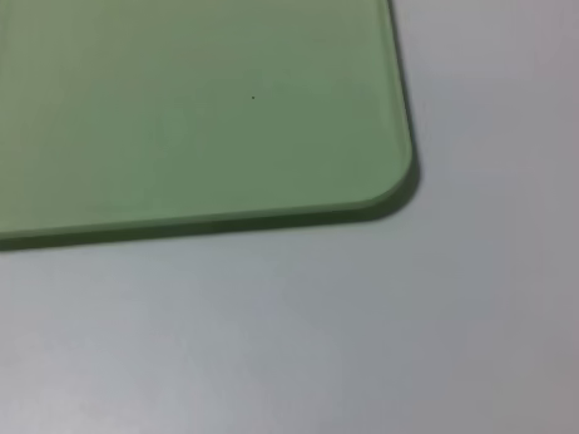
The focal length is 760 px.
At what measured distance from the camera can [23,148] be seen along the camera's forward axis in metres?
0.43

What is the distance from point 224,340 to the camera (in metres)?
0.37

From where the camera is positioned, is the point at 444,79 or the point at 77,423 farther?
the point at 444,79

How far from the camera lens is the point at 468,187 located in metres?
0.41

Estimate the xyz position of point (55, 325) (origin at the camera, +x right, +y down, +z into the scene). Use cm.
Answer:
(-11.8, 5.5, 37.9)

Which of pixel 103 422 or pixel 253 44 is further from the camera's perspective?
pixel 253 44

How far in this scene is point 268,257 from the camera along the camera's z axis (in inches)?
15.38

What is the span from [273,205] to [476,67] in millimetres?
150

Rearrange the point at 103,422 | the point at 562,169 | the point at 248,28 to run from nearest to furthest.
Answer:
the point at 103,422 → the point at 562,169 → the point at 248,28

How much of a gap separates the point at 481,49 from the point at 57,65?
0.26 metres

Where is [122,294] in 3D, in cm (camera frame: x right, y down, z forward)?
(-8.6, 3.9, 38.5)

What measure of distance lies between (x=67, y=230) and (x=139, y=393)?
0.10 meters

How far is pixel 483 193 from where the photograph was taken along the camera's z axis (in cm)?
40.3

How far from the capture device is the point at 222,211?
392mm

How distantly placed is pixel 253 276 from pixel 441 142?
129 millimetres

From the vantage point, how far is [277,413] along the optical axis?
34.9 centimetres

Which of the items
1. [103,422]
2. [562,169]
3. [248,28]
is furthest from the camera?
[248,28]

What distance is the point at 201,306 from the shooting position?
379 mm

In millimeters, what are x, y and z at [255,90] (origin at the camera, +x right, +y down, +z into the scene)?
(-20, -74, 444)

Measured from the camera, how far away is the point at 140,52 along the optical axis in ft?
1.53

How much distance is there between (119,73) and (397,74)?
166 millimetres

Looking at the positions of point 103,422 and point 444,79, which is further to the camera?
point 444,79

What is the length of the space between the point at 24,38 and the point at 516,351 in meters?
0.35
